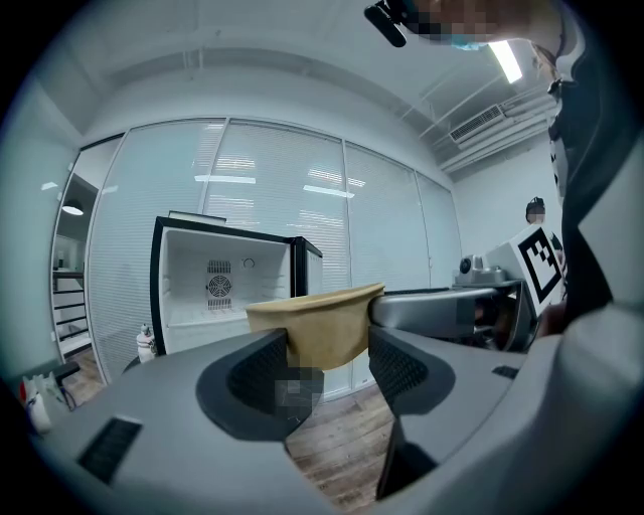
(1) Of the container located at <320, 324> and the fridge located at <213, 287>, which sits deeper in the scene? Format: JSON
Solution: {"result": "fridge"}
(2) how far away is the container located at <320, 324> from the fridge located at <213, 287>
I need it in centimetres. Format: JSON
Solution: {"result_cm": 57.0}
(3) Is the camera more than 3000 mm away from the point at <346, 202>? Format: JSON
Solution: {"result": false}
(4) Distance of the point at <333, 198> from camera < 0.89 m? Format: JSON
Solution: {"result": false}
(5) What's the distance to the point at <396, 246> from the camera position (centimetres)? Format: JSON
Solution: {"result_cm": 138.7}
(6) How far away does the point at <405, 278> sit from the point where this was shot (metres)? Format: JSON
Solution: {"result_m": 1.386}
